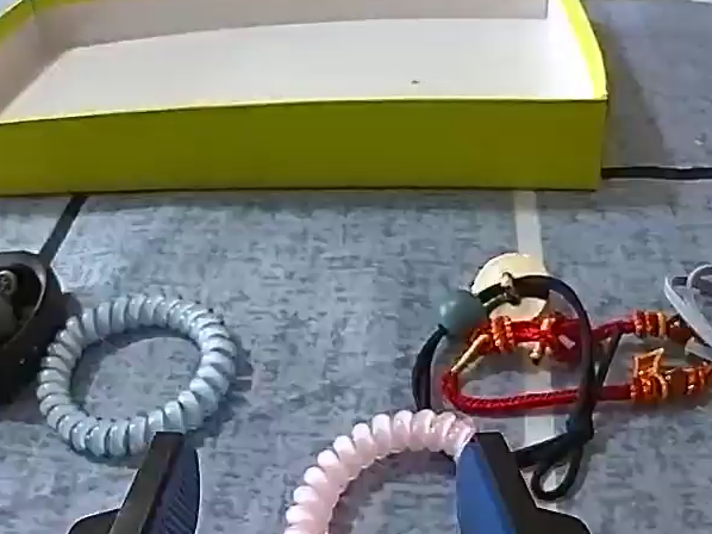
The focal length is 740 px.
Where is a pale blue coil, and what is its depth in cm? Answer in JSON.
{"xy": [138, 311], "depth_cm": 19.8}
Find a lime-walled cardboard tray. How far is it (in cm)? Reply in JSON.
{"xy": [376, 69], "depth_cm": 29.6}
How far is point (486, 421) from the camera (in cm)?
16.5
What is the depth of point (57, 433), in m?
0.175
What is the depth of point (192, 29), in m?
0.356
